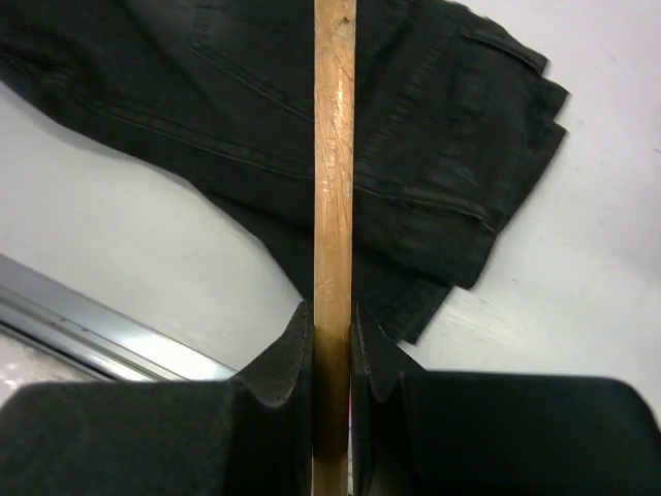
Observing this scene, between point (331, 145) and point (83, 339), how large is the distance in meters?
0.233

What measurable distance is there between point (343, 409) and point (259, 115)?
21.5cm

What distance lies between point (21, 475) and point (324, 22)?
0.102 m

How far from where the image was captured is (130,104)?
0.277m

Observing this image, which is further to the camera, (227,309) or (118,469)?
(227,309)

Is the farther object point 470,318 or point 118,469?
point 470,318

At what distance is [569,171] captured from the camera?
0.963 ft

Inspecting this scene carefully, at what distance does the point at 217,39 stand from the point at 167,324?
19.7 centimetres

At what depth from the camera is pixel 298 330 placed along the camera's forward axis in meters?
0.114

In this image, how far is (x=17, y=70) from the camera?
0.930 ft

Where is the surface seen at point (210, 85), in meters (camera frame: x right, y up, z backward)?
(-0.086, 0.113, -0.276)

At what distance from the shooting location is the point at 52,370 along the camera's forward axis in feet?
0.810

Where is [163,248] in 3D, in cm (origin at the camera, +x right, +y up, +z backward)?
(-11.4, 0.1, -26.9)

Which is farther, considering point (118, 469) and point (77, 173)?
point (77, 173)

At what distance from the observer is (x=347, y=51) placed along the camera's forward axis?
0.335 feet

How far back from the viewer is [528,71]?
0.303 meters

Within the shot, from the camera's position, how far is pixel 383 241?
26.1 centimetres

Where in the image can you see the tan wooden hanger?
(334,155)
